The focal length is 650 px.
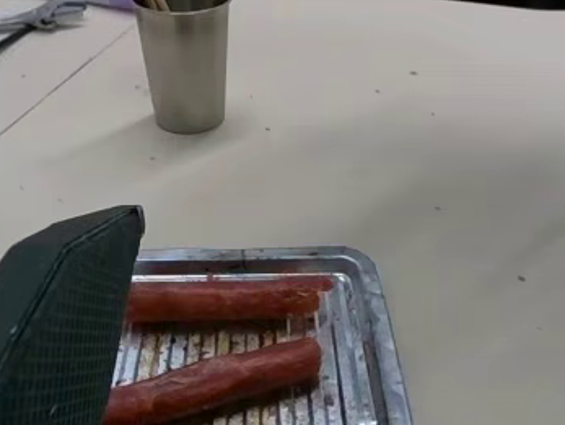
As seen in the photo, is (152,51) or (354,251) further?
(152,51)

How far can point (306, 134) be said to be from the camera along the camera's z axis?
0.424m

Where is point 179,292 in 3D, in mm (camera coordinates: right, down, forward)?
(-43, 33, 271)

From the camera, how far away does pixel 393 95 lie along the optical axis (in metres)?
0.472

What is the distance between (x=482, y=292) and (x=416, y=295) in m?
0.033

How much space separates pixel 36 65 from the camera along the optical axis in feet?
1.642

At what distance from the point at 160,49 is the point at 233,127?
7.1 cm

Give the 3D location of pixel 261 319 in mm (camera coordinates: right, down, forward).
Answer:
(-9, 45, 275)

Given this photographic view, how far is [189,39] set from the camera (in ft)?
1.270

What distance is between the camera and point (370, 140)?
0.419 m

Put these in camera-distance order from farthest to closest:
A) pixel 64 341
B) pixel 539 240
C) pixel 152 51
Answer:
pixel 152 51 → pixel 539 240 → pixel 64 341

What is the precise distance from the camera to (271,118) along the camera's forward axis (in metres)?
0.442

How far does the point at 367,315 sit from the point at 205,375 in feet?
0.263

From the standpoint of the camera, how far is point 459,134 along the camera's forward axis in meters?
0.430

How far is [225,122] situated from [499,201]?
0.186 meters

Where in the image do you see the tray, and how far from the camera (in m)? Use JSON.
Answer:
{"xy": [373, 370], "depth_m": 0.255}

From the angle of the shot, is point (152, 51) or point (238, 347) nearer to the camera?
point (238, 347)

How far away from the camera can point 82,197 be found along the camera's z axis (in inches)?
14.27
